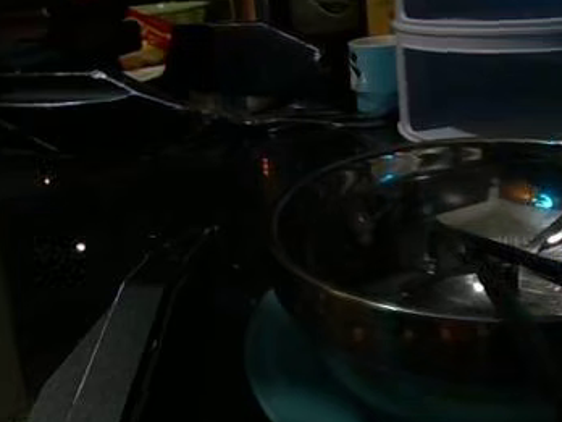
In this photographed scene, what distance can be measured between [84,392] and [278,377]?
0.190 meters

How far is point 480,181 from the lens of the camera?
0.289m

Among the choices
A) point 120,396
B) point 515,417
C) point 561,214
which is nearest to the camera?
point 120,396

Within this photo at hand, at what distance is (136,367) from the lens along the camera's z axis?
7.6cm

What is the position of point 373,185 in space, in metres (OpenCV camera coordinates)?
(0.042, -0.012, 0.286)

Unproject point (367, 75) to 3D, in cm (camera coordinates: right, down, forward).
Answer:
(9.7, -15.4, 70.9)

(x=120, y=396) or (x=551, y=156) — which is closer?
(x=120, y=396)

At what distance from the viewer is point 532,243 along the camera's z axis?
0.248 meters

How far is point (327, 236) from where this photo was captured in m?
0.268

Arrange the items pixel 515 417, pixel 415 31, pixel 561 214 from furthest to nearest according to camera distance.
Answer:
pixel 415 31
pixel 561 214
pixel 515 417

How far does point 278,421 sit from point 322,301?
5.6cm

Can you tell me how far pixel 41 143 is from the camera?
191mm

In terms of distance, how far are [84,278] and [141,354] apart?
1.091 ft

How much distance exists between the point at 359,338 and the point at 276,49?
4.39 inches

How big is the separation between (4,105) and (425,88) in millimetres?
445

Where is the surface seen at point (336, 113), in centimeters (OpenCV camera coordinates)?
(6.3, -11.1, 72.0)

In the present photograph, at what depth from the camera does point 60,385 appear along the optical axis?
76 millimetres

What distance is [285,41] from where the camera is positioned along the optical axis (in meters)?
0.239

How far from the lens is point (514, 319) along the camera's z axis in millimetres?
172

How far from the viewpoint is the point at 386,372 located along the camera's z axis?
0.650ft

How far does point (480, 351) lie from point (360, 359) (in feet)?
0.132

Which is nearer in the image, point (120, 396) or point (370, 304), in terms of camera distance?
point (120, 396)

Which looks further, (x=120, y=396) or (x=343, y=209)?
(x=343, y=209)
